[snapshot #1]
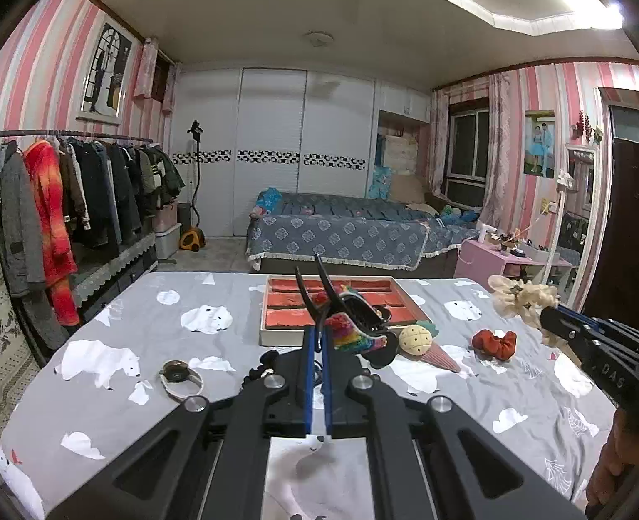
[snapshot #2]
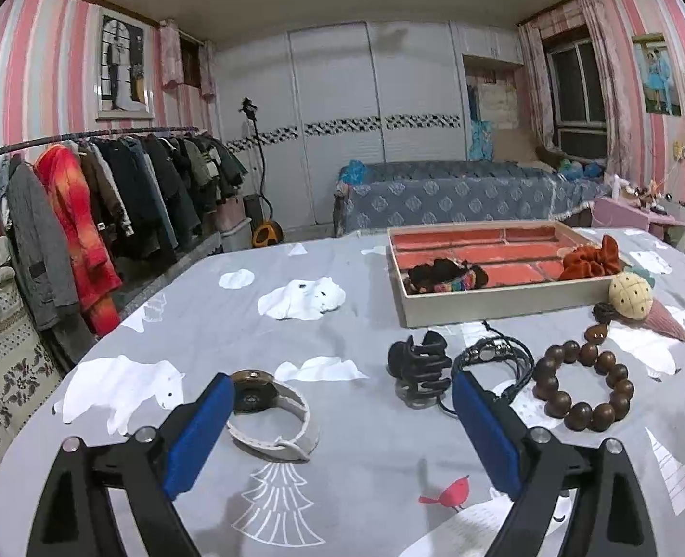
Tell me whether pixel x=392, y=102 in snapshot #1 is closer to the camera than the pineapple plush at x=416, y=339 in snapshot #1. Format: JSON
{"estimate": false}
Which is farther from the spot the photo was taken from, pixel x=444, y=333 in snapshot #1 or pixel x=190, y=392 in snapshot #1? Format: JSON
{"estimate": "pixel x=444, y=333 in snapshot #1"}
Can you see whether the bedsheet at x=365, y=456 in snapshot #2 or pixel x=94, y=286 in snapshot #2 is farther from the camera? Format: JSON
{"estimate": "pixel x=94, y=286 in snapshot #2"}
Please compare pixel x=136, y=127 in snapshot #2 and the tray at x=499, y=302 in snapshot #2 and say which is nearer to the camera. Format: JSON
{"estimate": "tray at x=499, y=302 in snapshot #2"}
